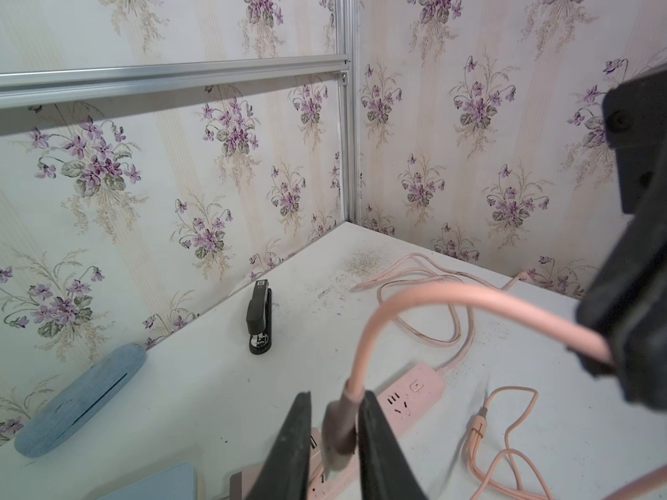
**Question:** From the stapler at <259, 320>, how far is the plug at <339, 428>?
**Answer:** approximately 38.3 cm

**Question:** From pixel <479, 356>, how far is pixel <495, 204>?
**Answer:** approximately 33.9 cm

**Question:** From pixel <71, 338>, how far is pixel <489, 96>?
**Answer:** approximately 83.1 cm

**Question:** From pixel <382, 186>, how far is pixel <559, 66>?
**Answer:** approximately 42.8 cm

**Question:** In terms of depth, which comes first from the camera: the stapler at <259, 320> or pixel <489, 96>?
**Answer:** the stapler at <259, 320>

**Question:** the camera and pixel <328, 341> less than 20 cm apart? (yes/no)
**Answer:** no

